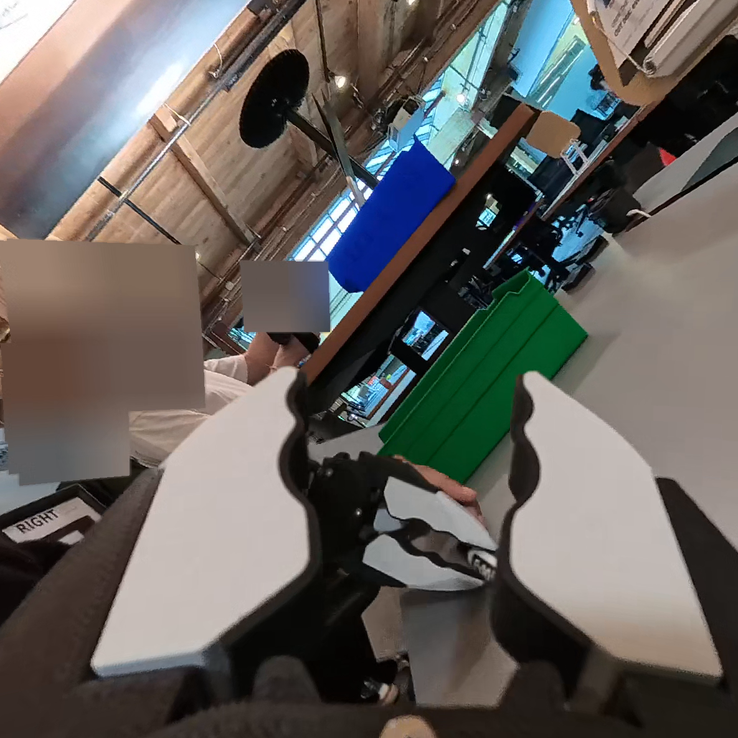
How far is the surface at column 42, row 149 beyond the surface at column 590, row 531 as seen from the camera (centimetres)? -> 238.1 centimeters
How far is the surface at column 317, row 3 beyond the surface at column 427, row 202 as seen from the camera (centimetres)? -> 379.1 centimeters
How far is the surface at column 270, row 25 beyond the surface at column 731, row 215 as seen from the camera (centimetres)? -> 332.9 centimeters
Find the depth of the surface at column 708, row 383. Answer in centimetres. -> 27.7 centimeters
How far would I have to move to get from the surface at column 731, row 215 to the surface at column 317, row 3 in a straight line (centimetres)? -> 531.9 centimeters
